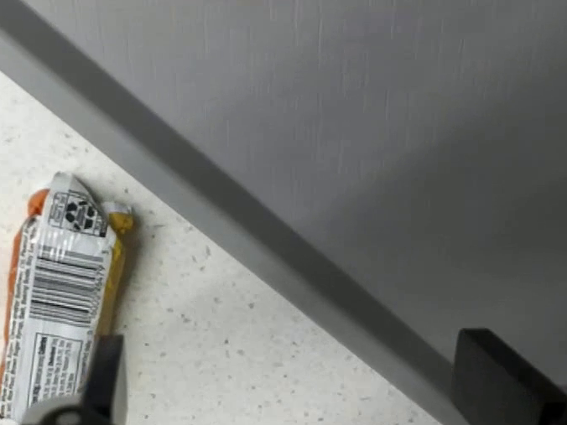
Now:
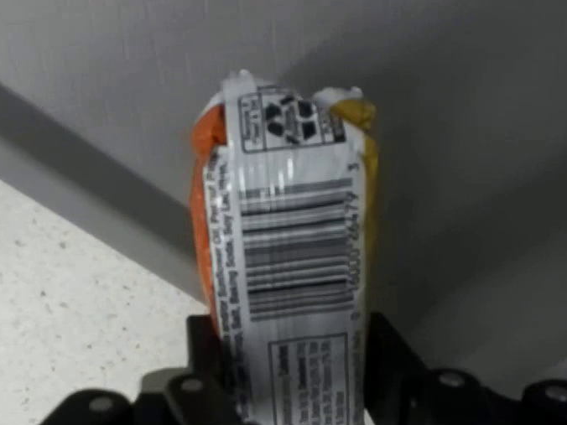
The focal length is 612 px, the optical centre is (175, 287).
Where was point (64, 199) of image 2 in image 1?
[277, 274]
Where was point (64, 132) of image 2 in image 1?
[278, 221]
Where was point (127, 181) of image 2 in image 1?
[320, 263]
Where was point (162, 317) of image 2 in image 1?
[318, 370]
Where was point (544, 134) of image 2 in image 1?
out of view
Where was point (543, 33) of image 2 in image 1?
out of view
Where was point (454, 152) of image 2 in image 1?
out of view
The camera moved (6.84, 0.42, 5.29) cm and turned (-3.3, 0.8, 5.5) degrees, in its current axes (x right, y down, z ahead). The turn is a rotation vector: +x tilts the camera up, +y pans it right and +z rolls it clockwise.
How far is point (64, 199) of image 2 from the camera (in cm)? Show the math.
Match in image 1: (277, 274)
Lens distortion: small
Without the rotation = (277, 274) rotated by (3.3, -0.8, -5.5) degrees = (265, 229)
Disparity in x = 265 - 64 = 201 px
Pixels from centre = 265 - 175 = 90 px
Depth = (focal length · move right - pixels from centre · move ahead) / disparity = (612 · 6.84 - 90 · 5.29) / 201 = (4186.08 - 476.1) / 201 = 3709.98 / 201 = 18.5 cm
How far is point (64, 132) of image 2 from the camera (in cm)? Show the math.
Match in image 1: (278, 221)
Lens distortion: small
Without the rotation = (278, 221) rotated by (3.3, -0.8, -5.5) degrees = (262, 176)
Disparity in x = 262 - 64 = 198 px
Pixels from centre = 262 - 175 = 87 px
Depth = (focal length · move right - pixels from centre · move ahead) / disparity = (612 · 6.84 - 87 · 5.29) / 198 = (4186.08 - 460.23) / 198 = 3725.85 / 198 = 18.8 cm
